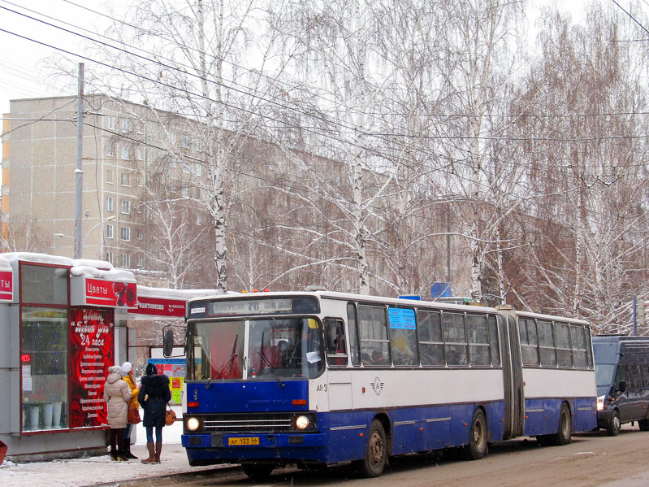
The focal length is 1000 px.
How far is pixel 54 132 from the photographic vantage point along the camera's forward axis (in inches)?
2916

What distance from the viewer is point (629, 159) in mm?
37336

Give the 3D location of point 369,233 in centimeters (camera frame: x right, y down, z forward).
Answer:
(128, -27, 2796)

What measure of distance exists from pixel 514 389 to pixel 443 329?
355 centimetres

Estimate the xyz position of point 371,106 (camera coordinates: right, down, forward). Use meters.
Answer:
(1.35, -3.90, 28.58)

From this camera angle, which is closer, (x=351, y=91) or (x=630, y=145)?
(x=351, y=91)

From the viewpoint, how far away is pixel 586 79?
123 feet

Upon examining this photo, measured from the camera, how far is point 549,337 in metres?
22.8

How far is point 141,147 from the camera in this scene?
31.1m

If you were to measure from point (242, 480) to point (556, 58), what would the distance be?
88.3 feet

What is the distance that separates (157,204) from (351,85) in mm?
8134

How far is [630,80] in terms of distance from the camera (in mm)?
39182

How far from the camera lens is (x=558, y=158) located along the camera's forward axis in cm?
3545

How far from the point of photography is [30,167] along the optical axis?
75456mm

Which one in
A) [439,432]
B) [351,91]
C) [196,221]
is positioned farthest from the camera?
[196,221]

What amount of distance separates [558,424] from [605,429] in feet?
19.4

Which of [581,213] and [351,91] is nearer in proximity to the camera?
[351,91]

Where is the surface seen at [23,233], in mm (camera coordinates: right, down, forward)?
(-21738, -693, 72699)

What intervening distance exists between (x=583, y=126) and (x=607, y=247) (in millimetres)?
4593

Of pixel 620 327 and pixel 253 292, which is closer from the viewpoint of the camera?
pixel 253 292

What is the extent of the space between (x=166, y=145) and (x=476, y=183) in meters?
10.0

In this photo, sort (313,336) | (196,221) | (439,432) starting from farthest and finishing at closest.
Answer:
(196,221) > (439,432) > (313,336)

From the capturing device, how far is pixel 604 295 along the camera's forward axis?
37.3 metres
